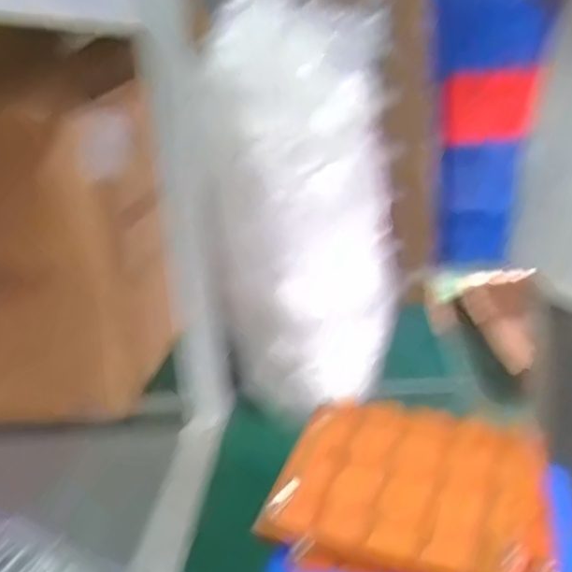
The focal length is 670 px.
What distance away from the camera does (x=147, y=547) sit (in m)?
0.740

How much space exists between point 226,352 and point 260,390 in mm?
61

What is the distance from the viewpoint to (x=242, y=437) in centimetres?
75.9

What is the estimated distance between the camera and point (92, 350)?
801 mm

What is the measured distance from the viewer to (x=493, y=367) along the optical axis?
221.9 centimetres

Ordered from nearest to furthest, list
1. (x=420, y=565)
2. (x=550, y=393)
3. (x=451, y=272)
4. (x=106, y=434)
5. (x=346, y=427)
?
(x=420, y=565), (x=346, y=427), (x=106, y=434), (x=550, y=393), (x=451, y=272)

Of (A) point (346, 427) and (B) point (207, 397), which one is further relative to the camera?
(B) point (207, 397)

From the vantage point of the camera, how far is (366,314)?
820 millimetres

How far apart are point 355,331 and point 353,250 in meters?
0.098

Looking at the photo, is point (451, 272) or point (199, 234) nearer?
point (199, 234)

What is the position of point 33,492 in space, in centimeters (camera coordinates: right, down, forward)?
(-28.3, 23.0, 75.1)

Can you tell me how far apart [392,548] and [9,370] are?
1.744 feet

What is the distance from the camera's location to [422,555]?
0.465 metres

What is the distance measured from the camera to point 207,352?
2.570 ft

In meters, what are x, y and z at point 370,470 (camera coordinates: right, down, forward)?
(0.065, 0.142, 0.513)

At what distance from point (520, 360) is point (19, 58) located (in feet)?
6.353

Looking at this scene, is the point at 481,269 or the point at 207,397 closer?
the point at 207,397

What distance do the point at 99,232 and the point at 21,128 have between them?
5.42 inches

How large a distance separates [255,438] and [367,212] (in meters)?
0.295

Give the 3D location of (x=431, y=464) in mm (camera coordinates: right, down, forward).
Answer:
(113, 138, 517)

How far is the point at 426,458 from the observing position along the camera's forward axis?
522mm

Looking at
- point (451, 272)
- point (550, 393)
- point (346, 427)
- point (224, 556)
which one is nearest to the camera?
point (346, 427)

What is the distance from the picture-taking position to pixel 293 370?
77.1 centimetres
